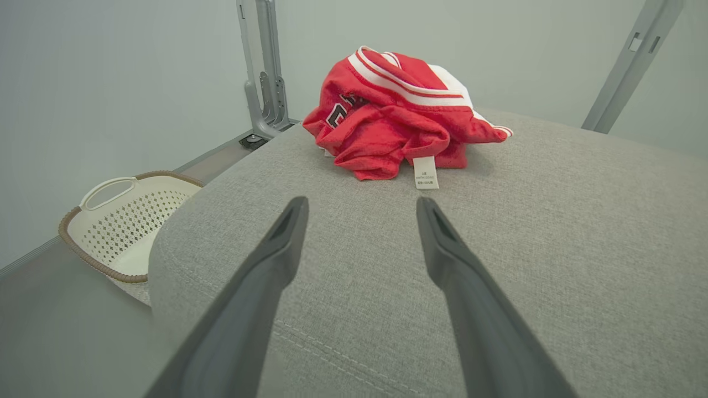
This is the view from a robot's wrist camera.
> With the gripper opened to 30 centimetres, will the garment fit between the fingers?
yes
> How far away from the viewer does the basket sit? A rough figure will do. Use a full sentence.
The estimated depth of the basket from the camera is 58 centimetres.
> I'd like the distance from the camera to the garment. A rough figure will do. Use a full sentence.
In this image, the depth of the garment is roughly 28 centimetres.
